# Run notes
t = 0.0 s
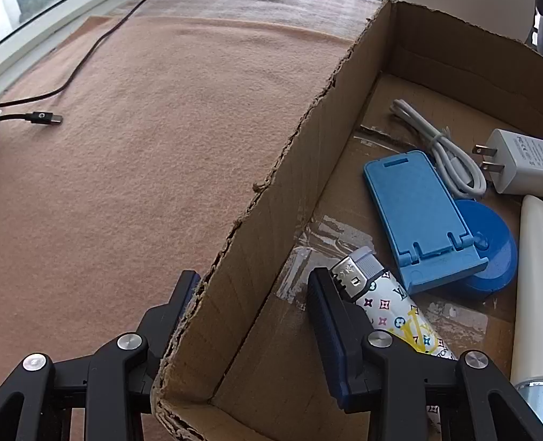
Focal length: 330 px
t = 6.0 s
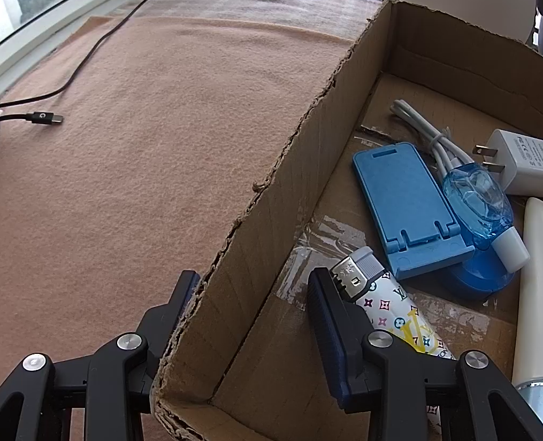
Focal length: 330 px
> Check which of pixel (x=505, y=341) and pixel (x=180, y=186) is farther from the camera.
pixel (x=180, y=186)
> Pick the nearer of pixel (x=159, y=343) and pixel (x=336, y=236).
pixel (x=159, y=343)
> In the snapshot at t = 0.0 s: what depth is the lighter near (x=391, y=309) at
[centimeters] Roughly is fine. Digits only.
11
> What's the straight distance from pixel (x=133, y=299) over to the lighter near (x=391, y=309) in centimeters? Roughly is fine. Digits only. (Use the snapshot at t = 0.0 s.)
11
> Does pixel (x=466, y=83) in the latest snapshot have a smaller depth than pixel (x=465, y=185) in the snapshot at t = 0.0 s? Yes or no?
no
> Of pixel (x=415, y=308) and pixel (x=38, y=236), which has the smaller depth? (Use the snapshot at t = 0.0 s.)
pixel (x=415, y=308)
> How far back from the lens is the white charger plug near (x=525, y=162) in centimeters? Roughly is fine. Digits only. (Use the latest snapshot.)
14
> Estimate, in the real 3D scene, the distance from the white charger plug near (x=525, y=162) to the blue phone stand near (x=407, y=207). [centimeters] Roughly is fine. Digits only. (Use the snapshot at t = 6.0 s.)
8
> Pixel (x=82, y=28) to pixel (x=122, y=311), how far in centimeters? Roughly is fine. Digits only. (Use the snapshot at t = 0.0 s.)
33
